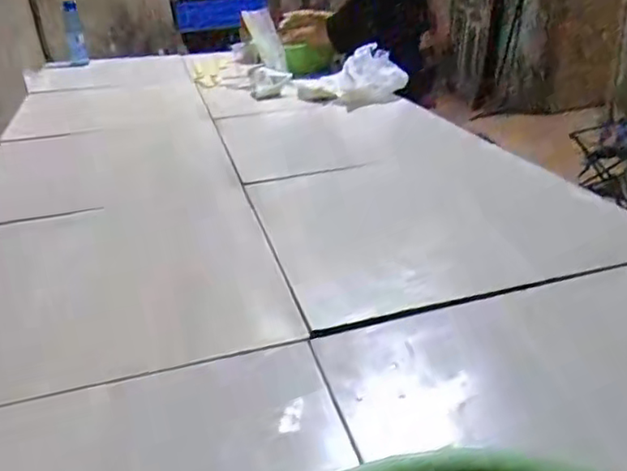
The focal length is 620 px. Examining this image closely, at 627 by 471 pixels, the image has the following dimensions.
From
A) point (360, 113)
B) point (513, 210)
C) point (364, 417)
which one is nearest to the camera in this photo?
point (364, 417)

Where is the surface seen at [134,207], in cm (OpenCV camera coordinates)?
(-31.4, -5.0, 108.7)

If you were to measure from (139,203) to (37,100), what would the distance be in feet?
3.26

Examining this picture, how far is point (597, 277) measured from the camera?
565mm

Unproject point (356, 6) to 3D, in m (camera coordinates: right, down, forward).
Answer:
(0.126, -0.668, 1.810)

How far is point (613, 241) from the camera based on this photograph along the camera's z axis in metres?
0.71

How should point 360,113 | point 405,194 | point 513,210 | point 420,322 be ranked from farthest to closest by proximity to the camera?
point 360,113 → point 405,194 → point 513,210 → point 420,322

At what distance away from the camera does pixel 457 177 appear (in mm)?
930

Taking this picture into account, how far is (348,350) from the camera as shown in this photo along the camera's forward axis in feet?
2.15

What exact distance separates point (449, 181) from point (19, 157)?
3.193ft

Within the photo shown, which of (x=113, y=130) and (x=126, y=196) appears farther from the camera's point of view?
(x=113, y=130)

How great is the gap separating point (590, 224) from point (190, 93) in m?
1.40

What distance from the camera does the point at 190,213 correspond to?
1051mm

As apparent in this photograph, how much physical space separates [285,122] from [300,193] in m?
0.65

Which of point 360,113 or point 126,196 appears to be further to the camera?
point 360,113

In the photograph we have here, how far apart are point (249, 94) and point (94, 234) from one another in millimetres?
899

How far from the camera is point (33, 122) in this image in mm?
1761

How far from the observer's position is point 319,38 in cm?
193.1

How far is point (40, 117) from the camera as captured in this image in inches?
70.39

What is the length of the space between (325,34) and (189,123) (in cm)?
56.3

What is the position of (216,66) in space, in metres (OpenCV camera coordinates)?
(-0.348, -0.603, 2.214)

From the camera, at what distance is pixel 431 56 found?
1.83 meters

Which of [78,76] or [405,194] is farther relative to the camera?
[78,76]
